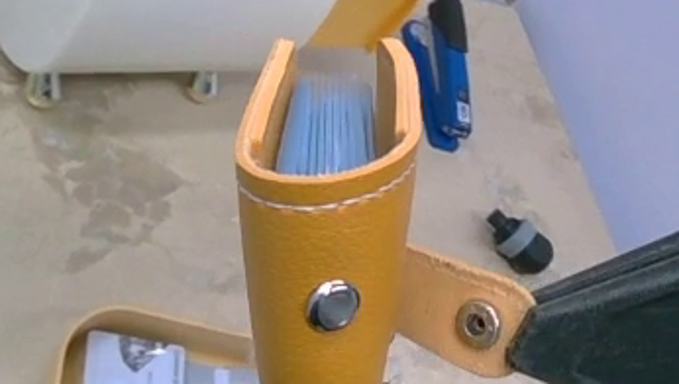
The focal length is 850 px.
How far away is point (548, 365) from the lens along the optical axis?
0.518 feet

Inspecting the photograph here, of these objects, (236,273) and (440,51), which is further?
(440,51)

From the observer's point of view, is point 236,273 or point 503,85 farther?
point 503,85

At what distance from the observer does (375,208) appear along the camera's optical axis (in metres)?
0.10

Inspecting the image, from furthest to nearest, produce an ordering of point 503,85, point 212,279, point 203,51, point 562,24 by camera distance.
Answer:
point 562,24 → point 503,85 → point 212,279 → point 203,51

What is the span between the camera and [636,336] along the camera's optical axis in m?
0.16

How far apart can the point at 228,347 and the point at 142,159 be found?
15.5cm

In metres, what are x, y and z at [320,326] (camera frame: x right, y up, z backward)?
(-0.002, -0.016, -0.097)

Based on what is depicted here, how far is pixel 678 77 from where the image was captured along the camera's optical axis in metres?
0.86

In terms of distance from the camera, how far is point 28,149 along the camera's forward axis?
0.56 m

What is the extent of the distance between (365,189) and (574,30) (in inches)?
37.01

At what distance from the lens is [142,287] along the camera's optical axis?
0.56 m

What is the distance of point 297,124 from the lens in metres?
0.11

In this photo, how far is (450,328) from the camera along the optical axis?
0.17 meters

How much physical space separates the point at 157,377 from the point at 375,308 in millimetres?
431

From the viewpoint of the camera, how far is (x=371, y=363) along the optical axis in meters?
0.10

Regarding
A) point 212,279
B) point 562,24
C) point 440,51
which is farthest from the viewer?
point 562,24

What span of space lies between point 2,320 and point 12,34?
7.18 inches

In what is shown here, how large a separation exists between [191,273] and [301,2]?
195 mm

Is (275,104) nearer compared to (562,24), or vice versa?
(275,104)

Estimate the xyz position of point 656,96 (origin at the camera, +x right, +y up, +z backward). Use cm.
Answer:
(33.1, 9.8, -87.7)

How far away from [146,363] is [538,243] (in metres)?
0.39

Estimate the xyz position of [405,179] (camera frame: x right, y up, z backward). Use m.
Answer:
(0.008, 0.001, -0.099)
